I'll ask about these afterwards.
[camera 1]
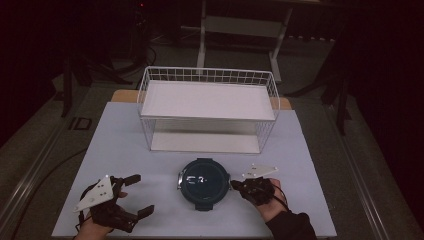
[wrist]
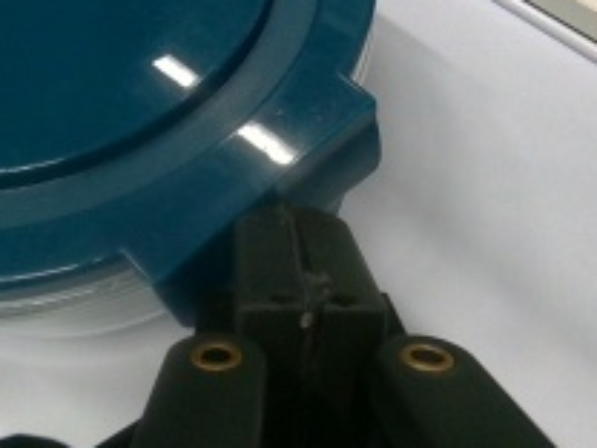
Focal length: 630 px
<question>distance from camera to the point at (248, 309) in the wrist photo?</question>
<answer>73 mm.</answer>
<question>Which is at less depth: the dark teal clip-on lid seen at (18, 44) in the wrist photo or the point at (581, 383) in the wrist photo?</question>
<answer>The dark teal clip-on lid seen at (18, 44) in the wrist photo.</answer>
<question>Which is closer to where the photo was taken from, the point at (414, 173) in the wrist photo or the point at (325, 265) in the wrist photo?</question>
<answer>The point at (325, 265) in the wrist photo.</answer>
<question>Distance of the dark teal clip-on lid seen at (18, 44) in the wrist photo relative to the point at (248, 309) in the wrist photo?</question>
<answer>63 mm.</answer>
